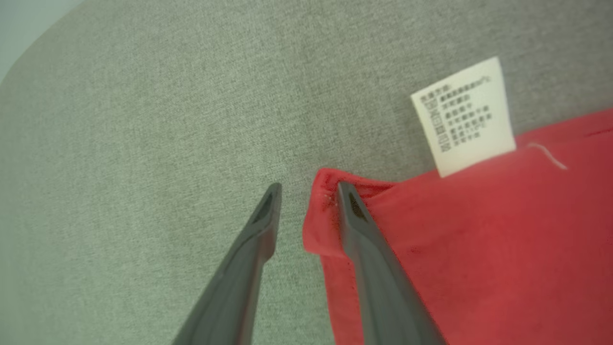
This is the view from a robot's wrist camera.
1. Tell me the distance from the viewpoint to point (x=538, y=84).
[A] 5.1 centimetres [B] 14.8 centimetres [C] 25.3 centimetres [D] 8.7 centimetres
[D] 8.7 centimetres
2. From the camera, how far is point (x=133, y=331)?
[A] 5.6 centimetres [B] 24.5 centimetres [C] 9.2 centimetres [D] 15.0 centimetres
[D] 15.0 centimetres
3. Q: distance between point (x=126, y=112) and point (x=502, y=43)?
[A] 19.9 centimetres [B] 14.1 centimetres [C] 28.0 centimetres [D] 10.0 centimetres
[A] 19.9 centimetres
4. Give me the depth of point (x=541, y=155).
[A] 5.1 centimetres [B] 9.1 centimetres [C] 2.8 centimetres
[B] 9.1 centimetres
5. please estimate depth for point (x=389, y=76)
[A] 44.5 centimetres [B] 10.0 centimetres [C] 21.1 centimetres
[B] 10.0 centimetres
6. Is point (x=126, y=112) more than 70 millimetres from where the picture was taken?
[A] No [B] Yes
[B] Yes
